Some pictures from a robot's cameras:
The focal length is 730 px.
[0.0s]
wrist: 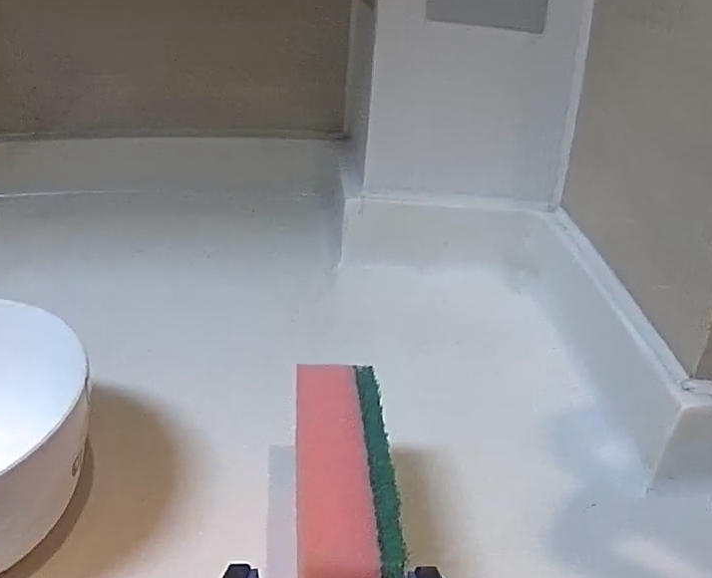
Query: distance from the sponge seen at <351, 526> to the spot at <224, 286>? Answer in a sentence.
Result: That's roughly 30.8 cm.
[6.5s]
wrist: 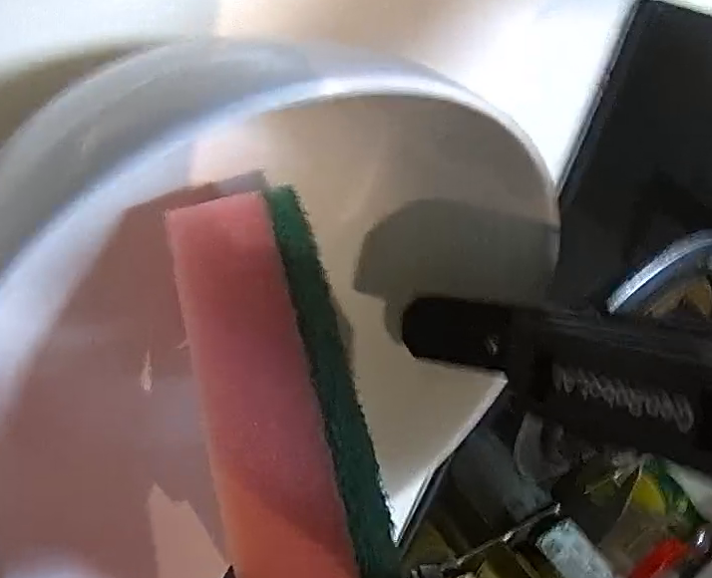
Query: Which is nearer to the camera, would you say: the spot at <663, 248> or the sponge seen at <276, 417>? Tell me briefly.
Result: Going with the sponge seen at <276, 417>.
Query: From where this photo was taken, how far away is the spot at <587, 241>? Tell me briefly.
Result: About 34.4 cm.
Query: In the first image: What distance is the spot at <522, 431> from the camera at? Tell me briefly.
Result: Depth: 38.9 cm.
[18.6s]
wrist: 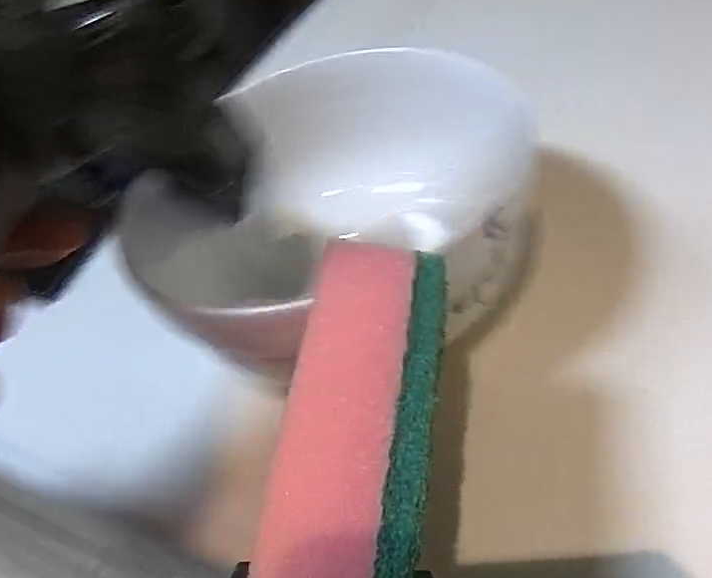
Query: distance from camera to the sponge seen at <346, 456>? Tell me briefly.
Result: Close to 13.0 cm.
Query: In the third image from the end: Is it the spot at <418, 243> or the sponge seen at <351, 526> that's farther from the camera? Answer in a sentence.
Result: The spot at <418, 243> is deeper.
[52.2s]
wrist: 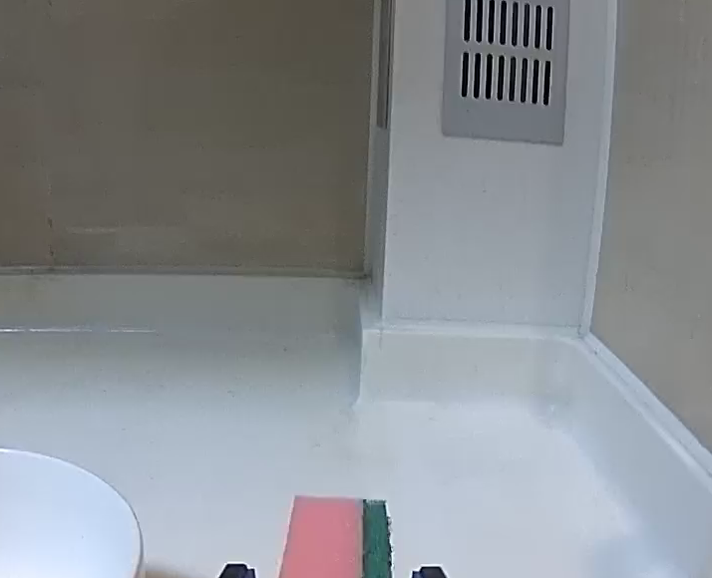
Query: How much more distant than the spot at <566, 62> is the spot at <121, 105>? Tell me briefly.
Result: Roughly 13.6 cm farther from the camera.
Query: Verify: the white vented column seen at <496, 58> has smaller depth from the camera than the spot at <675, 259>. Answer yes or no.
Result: No.
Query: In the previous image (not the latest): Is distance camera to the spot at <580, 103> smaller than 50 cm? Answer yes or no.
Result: Yes.
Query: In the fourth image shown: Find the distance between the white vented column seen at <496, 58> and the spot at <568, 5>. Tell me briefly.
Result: 6.3 cm
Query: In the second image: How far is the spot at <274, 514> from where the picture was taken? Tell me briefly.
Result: About 12.7 cm from the camera.
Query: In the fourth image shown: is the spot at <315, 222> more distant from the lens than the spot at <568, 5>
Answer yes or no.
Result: Yes.
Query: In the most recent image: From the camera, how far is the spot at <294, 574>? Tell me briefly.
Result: Somewhere near 20.4 cm.
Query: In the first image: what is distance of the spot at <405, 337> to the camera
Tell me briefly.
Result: 46.8 cm.
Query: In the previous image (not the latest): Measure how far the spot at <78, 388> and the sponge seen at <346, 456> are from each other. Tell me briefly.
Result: 19.7 cm
